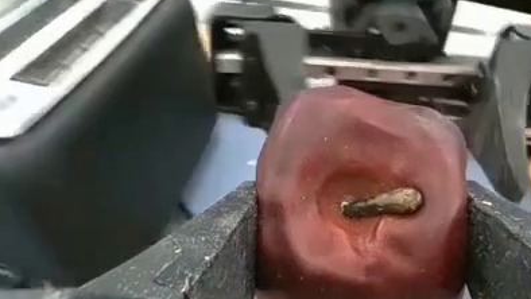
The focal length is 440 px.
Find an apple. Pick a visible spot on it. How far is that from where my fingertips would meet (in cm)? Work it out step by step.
Where the fingertips would meet: pixel (366, 201), depth ≈ 11.0 cm
Apple: pixel (361, 220), depth ≈ 9.0 cm
Forward = object depth − fingertip depth = 9.0 − 11.0 = -2.0 cm
Right of the fingertips ≈ -0.3 cm
Down from the fingertips ≈ 0.1 cm
Total distance = √(forward² + right² + down²) = √((-2.0)² + (-0.3)² + 0.1²) = 2.0 cm
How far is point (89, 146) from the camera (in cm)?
25.6
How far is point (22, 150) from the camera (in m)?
0.231
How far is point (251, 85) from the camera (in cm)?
19.8
